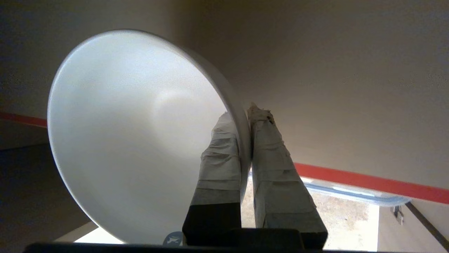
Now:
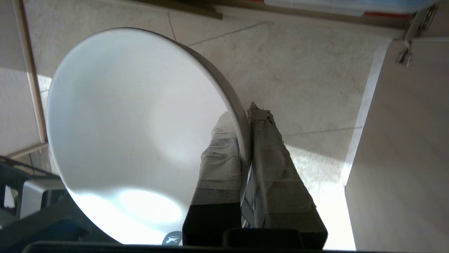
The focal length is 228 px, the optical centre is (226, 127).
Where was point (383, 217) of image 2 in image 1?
out of view
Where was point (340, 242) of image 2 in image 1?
out of view
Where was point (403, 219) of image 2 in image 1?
out of view
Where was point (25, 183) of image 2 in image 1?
out of view
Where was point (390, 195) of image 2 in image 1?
out of view
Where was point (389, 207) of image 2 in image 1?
out of view
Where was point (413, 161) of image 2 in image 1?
out of view
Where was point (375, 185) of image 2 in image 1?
out of view
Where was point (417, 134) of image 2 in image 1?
out of view
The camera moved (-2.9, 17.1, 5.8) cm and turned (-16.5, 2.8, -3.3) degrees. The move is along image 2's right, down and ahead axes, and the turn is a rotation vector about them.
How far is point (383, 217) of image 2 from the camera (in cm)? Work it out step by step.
In image 1: out of view, so can't triangulate
Depth: about 36.9 cm
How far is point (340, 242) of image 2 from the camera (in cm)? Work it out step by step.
In image 1: out of view, so can't triangulate
Depth: about 75.8 cm
